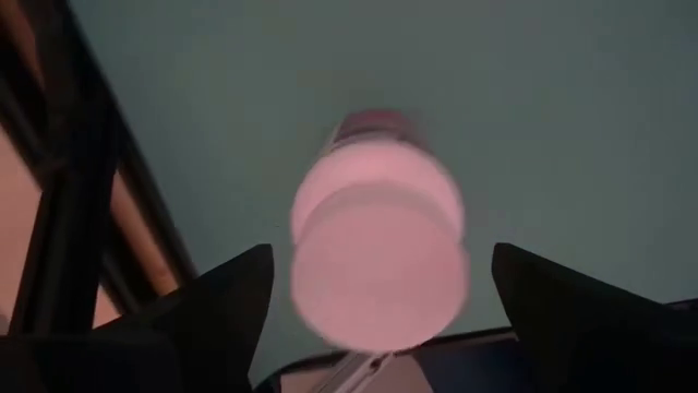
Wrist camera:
In camera coordinates, the pale lilac bottle seen at (380, 246) has a depth of 10.1 cm.
From the look of it, point (140, 316) is 6.4 cm from the camera.
A string stretched from the pale lilac bottle seen at (380, 246) to point (27, 212) would measure 26.4 cm.
Between point (399, 79) and point (27, 212), the one lying at greater depth is point (27, 212).
